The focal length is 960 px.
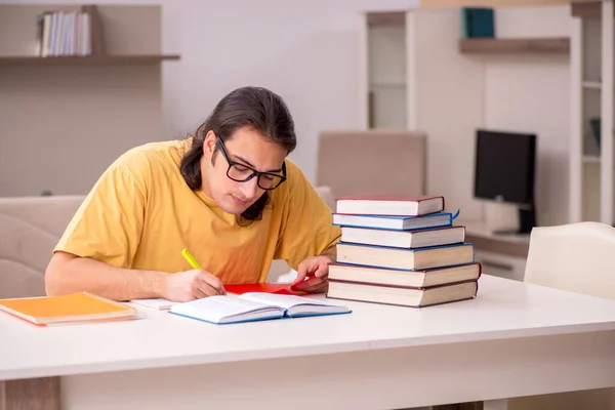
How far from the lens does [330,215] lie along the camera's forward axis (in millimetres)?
2529

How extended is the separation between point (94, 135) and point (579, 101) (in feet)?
9.12

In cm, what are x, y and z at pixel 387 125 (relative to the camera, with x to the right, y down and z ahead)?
(52, -52, 624)

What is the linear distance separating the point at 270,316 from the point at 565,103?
420cm

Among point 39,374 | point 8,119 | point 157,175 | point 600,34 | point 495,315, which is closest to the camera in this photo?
point 39,374

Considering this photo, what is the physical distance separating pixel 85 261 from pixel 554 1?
177 inches

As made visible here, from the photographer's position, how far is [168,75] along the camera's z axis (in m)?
6.37

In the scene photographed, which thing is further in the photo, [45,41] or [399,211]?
[45,41]

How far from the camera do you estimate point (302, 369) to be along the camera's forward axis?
5.21 feet

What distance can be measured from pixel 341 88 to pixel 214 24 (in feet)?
3.28

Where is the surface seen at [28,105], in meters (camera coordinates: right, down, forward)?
(-1.63, -0.58, 5.59)

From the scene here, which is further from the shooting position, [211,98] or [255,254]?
[211,98]

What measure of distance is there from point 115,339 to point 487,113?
15.7ft

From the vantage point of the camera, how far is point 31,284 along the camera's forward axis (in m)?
3.07

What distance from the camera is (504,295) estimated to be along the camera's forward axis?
6.91 feet

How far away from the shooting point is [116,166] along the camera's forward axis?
86.7 inches

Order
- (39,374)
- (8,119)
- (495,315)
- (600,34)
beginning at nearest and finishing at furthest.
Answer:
1. (39,374)
2. (495,315)
3. (600,34)
4. (8,119)

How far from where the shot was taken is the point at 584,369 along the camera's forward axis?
5.91ft

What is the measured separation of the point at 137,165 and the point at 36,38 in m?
3.56

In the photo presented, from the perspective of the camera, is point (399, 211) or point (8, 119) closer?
point (399, 211)

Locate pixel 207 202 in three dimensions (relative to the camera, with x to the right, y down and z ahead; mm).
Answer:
(-236, -6, 2258)

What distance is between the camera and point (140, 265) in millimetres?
2244

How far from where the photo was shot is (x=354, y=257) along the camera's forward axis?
204 cm
